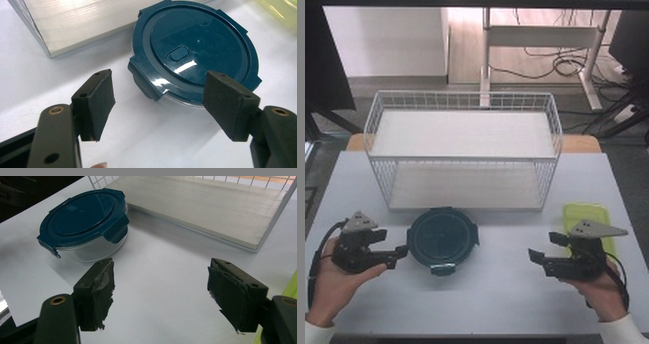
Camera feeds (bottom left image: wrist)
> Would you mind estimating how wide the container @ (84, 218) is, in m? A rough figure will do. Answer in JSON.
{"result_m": 0.14}
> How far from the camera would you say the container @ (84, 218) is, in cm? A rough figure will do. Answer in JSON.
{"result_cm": 24}
